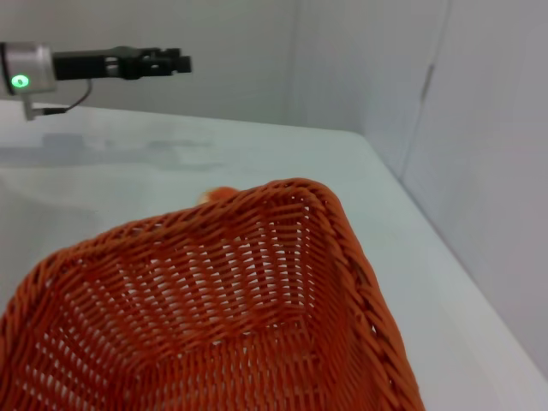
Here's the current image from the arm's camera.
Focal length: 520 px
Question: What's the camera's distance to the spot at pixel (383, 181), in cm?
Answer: About 78 cm.

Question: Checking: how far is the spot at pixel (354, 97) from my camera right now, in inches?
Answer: About 38 in.

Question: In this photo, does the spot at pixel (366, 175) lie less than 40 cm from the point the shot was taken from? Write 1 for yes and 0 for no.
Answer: 0

